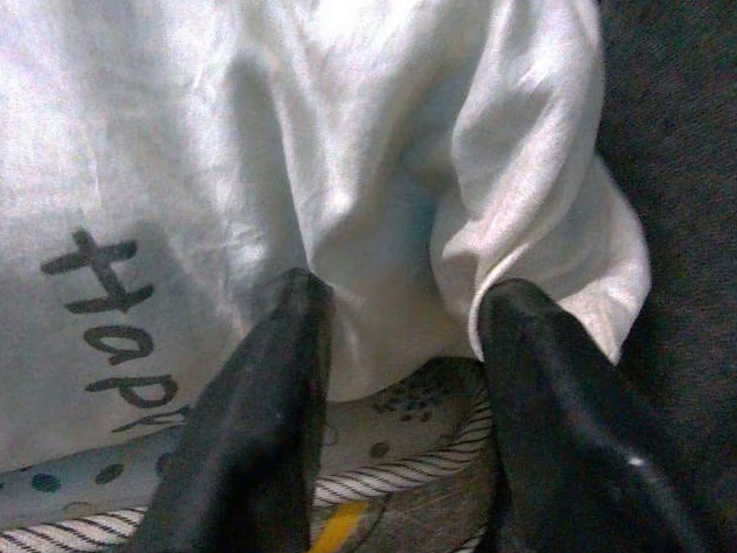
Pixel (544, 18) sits 0.086 metres from the camera.
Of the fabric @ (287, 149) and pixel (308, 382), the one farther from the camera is the fabric @ (287, 149).
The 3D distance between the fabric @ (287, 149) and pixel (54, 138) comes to 0.039 metres.
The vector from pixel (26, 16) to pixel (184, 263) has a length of 0.046 metres.
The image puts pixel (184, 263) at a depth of 0.091 metres.
